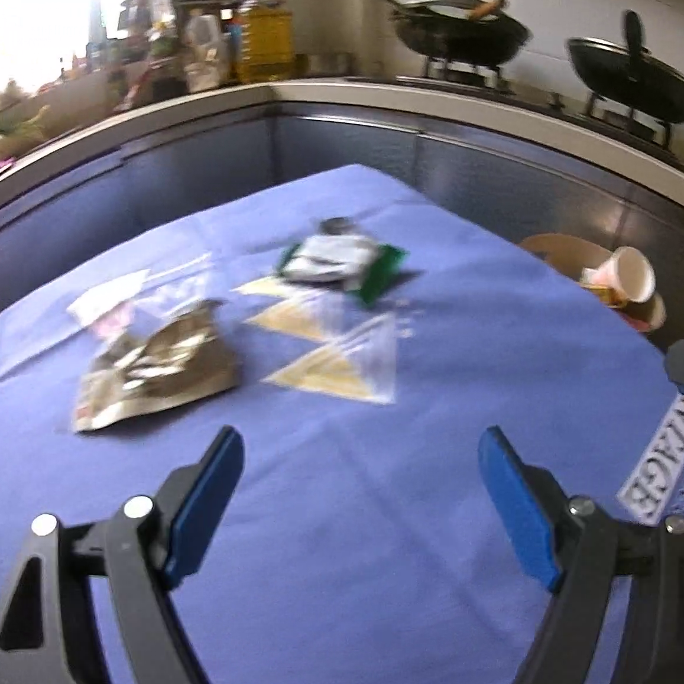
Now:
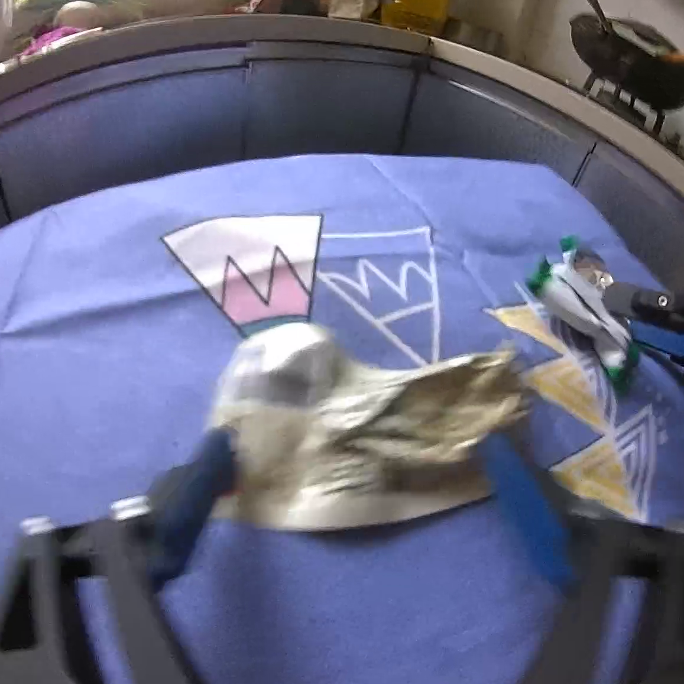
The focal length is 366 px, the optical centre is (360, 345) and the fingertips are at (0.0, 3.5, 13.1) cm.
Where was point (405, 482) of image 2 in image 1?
[157, 390]
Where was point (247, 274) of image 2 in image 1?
[106, 313]
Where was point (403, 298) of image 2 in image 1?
[180, 299]
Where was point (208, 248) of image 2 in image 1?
[87, 306]
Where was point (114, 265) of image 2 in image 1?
[42, 331]
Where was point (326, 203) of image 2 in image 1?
[153, 259]
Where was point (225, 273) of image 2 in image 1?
[95, 316]
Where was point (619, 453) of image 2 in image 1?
[343, 353]
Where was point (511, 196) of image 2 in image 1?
[295, 203]
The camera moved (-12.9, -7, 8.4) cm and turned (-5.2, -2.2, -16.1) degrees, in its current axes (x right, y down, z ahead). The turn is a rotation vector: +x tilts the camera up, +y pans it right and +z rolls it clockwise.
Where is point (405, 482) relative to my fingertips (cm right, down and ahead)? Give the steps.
Match in image 1: (157, 390)
Lens distortion: too large to triangulate
Depth by eye ≈ 11.6 cm
Right of the camera ≈ 1.5 cm
Down from the camera ≈ 4.6 cm
Offset = (right, down, depth) - fingertips = (1.5, 4.6, 11.6) - (0.0, 3.5, 13.1) = (1.5, 1.1, -1.5) cm
Would closing now pinch that exact spot? yes
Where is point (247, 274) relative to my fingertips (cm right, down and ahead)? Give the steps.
Match in image 1: (106, 313)
Lens distortion: too large to triangulate
Depth by eye ≈ 16.4 cm
Right of the camera ≈ -5.3 cm
Down from the camera ≈ -3.4 cm
Offset = (right, down, depth) - fingertips = (-5.3, -3.4, 16.4) - (0.0, 3.5, 13.1) = (-5.3, -6.9, 3.3) cm
Would closing now pinch that exact spot? no
